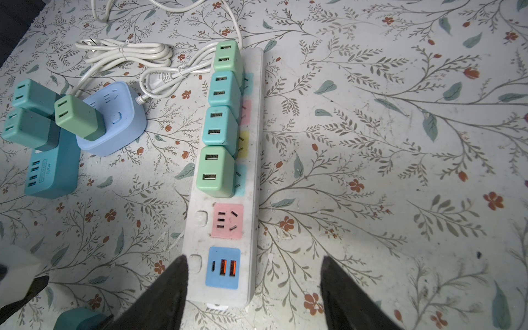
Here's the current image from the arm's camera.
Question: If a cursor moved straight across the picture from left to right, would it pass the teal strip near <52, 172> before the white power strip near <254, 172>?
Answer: yes

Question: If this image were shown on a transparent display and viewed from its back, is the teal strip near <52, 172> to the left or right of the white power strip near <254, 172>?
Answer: right

